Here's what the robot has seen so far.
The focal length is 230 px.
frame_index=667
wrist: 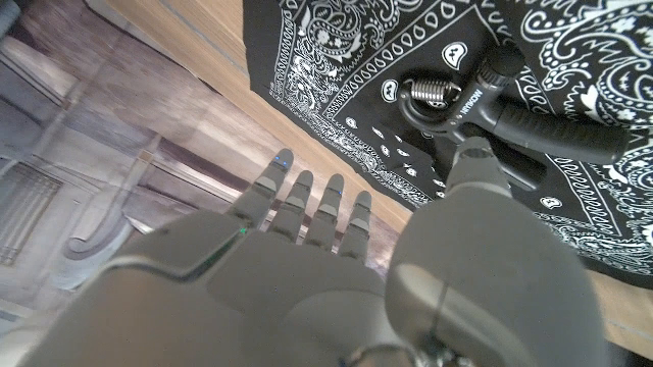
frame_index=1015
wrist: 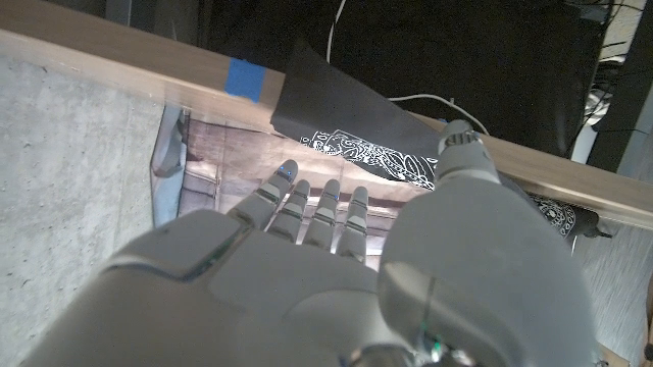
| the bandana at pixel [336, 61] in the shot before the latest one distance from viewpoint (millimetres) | 242 |
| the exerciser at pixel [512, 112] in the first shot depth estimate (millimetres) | 166 |
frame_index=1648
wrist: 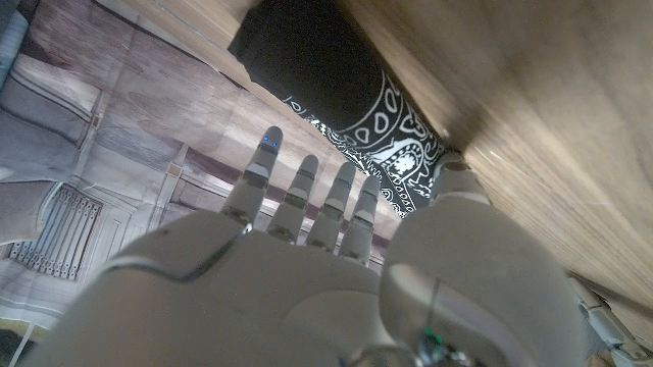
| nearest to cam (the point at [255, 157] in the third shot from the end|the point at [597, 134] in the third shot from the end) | point at [597, 134] in the third shot from the end |
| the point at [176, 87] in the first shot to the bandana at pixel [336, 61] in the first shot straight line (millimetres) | 539 |
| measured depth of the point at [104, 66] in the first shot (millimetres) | 532 |
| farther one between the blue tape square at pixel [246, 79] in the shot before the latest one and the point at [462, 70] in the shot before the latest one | point at [462, 70] in the shot before the latest one |
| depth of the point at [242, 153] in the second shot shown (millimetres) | 885 |
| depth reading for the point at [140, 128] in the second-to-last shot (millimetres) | 702 |
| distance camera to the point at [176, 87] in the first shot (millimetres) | 581 |
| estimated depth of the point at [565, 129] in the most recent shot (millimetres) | 70 |
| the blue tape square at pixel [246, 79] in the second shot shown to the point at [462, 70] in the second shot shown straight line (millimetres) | 937 |
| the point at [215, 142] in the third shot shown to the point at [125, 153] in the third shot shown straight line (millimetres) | 189 |
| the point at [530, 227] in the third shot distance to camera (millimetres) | 191 |
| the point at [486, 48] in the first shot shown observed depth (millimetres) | 145 |
